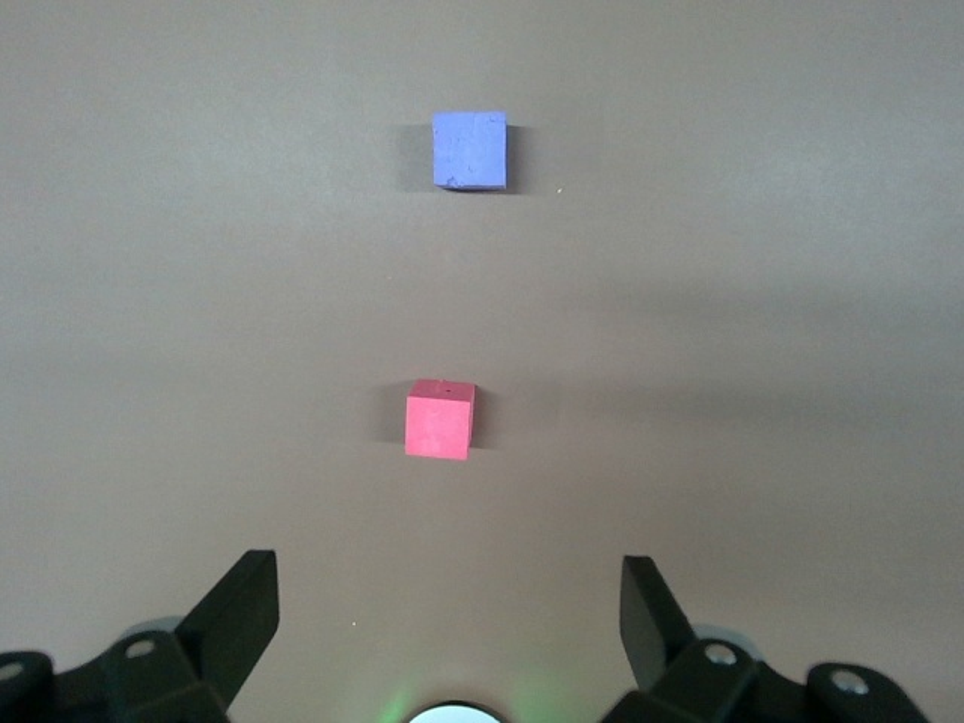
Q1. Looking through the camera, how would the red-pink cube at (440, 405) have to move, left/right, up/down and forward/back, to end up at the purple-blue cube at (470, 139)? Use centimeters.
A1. 3.0 right, 22.7 up, 6.1 back

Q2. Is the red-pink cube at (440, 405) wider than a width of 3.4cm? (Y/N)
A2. Y

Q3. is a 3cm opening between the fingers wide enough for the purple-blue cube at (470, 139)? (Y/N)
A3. N

